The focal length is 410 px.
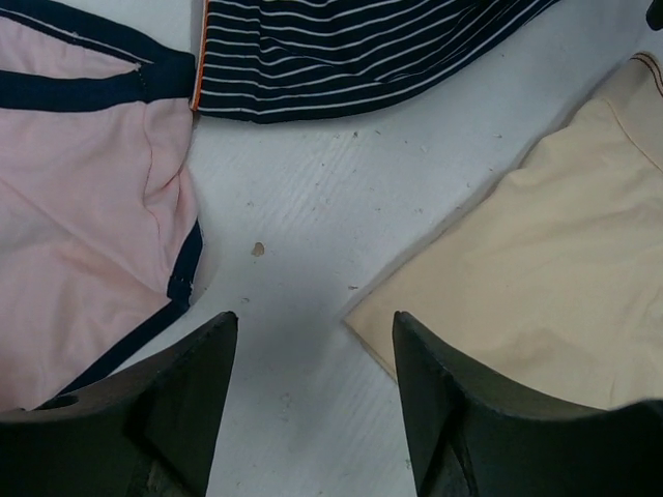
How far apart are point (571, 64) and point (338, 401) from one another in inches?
8.24

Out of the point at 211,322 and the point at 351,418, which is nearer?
the point at 211,322

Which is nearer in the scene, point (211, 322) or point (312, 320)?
point (211, 322)

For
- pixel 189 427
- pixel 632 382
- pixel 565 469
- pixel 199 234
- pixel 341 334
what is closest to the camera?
pixel 565 469

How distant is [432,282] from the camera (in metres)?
0.197

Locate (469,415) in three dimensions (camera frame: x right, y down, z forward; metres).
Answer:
(0.023, 0.028, 0.069)

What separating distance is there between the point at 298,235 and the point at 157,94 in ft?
0.279

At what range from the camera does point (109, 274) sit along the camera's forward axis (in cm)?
17.2

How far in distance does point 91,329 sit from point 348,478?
0.134 metres

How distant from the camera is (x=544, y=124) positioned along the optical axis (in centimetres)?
20.7

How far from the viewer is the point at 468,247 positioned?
0.655 ft

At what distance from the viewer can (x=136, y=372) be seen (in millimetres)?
89

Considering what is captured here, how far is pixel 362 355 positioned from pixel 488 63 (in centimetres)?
15.9

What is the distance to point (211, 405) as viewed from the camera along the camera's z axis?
0.115 m

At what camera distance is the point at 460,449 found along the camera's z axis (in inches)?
2.93

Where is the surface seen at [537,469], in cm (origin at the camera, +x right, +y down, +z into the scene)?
(2.6, 2.9, 5.3)

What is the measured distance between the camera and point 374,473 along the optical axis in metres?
0.190

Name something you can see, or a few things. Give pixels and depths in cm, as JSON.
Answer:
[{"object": "underwear", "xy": [549, 280], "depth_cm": 20.6}]
